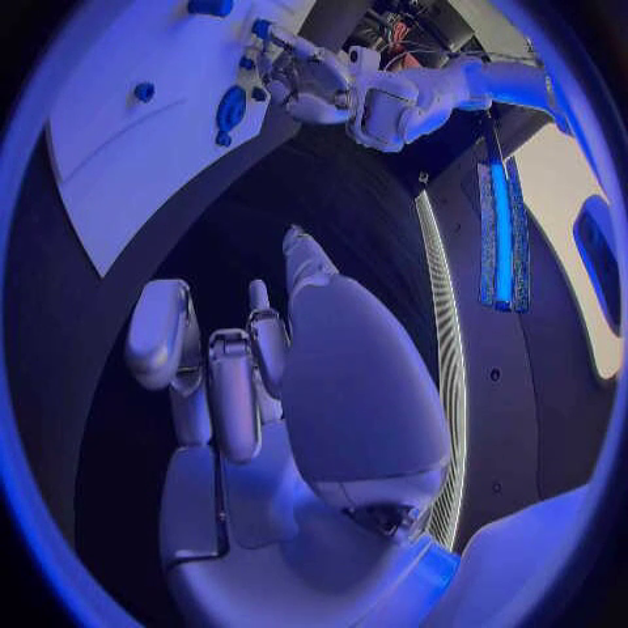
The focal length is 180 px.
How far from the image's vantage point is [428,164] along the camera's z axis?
82.43 inches

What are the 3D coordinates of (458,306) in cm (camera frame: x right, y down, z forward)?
(141.0, -5.8, 131.9)

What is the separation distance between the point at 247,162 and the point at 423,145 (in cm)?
305.7

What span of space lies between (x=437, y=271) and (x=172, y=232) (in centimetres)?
221.3

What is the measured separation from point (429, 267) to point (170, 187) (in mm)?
2293

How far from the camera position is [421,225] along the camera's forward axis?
214.6cm

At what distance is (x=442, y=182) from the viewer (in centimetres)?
199.9

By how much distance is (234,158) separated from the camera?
0.311m

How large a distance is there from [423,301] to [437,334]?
0.961ft

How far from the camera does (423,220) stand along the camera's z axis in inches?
85.14

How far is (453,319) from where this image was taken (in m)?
1.325

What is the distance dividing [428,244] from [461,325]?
108.0 centimetres

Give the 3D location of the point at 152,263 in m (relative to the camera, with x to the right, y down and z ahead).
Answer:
(-0.257, -0.067, 0.217)

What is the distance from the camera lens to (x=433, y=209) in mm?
2043

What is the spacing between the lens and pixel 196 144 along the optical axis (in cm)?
17.4

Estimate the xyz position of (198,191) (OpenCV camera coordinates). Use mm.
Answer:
(-201, -178, 252)

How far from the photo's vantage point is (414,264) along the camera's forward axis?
154.4 centimetres

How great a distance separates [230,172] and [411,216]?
2402 millimetres
